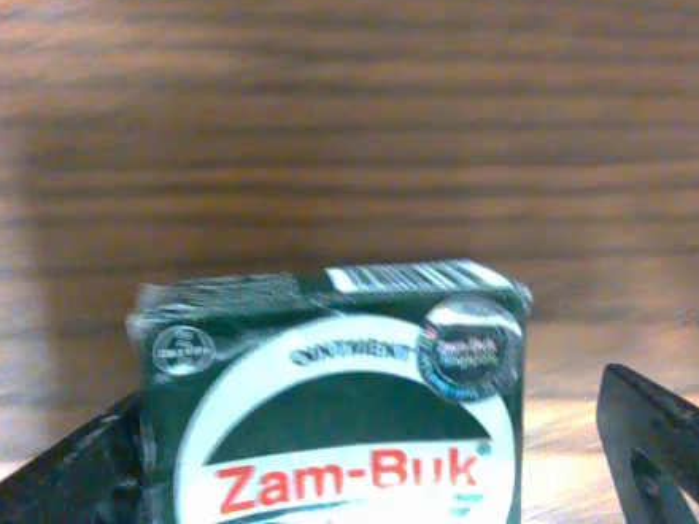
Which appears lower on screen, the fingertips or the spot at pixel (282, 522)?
In the picture, the spot at pixel (282, 522) appears lower than the fingertips.
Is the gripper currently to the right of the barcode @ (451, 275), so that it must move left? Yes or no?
no
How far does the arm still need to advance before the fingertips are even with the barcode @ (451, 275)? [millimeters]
Approx. 10 millimeters.
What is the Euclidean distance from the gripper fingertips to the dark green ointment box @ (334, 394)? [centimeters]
Something like 1.7 centimeters.
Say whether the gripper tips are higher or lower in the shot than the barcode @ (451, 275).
In the shot, the gripper tips appear lower than the barcode @ (451, 275).
